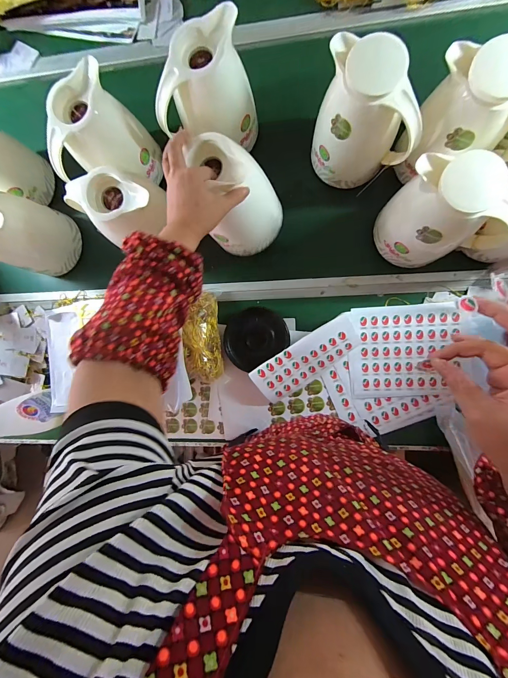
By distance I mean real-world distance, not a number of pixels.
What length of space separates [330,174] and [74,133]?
1.483ft

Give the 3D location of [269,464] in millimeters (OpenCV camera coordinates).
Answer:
(15, 121, 283)

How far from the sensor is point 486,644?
0.604 feet

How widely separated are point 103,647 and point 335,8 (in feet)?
3.188

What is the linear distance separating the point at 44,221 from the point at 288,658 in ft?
2.431

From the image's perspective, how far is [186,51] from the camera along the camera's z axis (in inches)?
18.04

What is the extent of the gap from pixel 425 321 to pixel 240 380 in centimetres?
40.5

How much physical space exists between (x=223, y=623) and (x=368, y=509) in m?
0.151

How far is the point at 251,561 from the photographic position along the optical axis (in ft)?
0.656

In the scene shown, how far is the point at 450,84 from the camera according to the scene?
1.408 ft

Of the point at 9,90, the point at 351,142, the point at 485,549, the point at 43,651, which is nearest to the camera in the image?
the point at 43,651

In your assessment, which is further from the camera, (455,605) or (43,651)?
(455,605)

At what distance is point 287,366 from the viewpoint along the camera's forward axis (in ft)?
1.966

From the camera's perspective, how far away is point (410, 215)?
0.473m

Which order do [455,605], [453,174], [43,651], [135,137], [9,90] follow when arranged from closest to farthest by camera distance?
[43,651], [455,605], [453,174], [135,137], [9,90]

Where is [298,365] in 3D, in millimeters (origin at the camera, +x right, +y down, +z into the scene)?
(93, 55, 605)

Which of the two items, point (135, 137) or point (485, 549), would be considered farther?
point (135, 137)

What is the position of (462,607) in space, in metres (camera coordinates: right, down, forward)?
(0.143, 0.185, 0.201)

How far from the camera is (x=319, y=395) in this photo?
0.635 metres

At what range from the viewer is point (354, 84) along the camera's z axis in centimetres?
41.8

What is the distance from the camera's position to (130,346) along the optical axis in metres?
0.313

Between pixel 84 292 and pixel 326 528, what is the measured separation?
67.9 cm

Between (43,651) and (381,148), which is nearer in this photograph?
(43,651)
